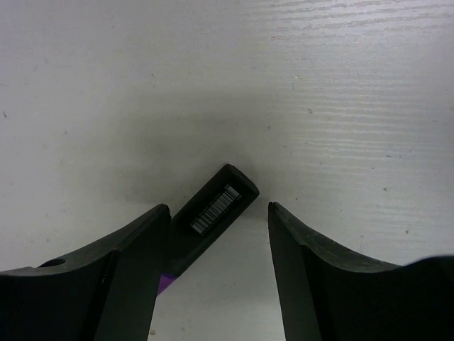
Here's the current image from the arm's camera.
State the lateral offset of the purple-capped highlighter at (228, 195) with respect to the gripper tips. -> Right by 0.5 centimetres
